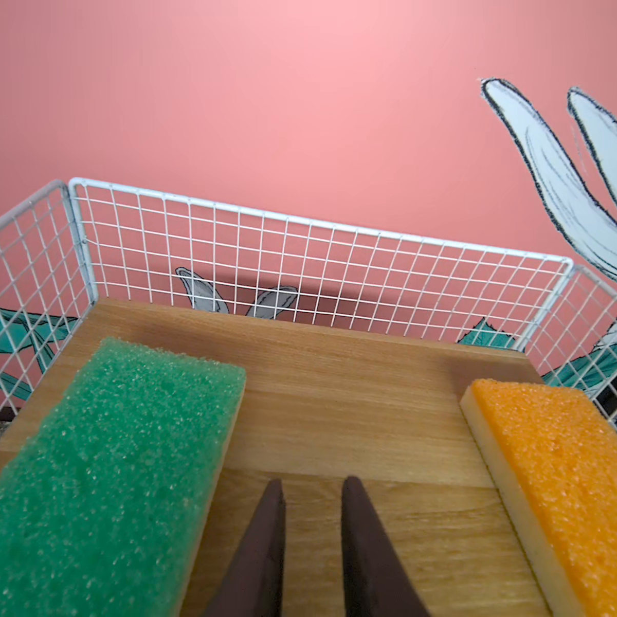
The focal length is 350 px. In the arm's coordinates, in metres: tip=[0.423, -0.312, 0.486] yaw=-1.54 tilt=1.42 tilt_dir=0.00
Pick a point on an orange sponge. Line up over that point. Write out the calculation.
Orange sponge: at (601, 496)
Going straight down, the gripper lands at: (287, 549)
Gap right in the image ≈ 0.134 m
Gap up in the image ≈ 0.026 m
Image right, in the arm's axes = (cos(yaw), sin(yaw)) = (cos(-1.54), sin(-1.54)) = (0.031, -1.000)
Image up, in the arm's axes = (-sin(yaw), cos(yaw)) = (1.000, 0.031)
Move = gap right * image right + gap up * image up = 0.134 * (0.031, -1.000) + 0.026 * (1.000, 0.031) = (0.030, -0.133) m
Target = tip + move = (0.423, -0.312) + (0.030, -0.133) = (0.453, -0.445) m
Distance to move = sqrt(0.030^2 + (-0.133)^2) = 0.136 m
Lined up before moving (within 0.02 m)? 0.136 >= 0.02, so no
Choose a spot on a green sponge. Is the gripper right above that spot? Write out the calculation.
Green sponge: at (104, 481)
Going straight down, the gripper lands at: (287, 549)
Gap right in the image ≈ -0.064 m
Gap up in the image ≈ 0.016 m
Image right, in the arm's axes = (cos(yaw), sin(yaw)) = (cos(-1.54), sin(-1.54)) = (0.031, -1.000)
Image up, in the arm's axes = (-sin(yaw), cos(yaw)) = (1.000, 0.031)
Move = gap right * image right + gap up * image up = -0.064 * (0.031, -1.000) + 0.016 * (1.000, 0.031) = (0.014, 0.064) m
Target = tip + move = (0.423, -0.312) + (0.014, 0.064) = (0.437, -0.248) m
Distance to move = sqrt(0.014^2 + 0.064^2) = 0.066 m
Lined up (within 0.02 m)? 0.066 >= 0.02, so no
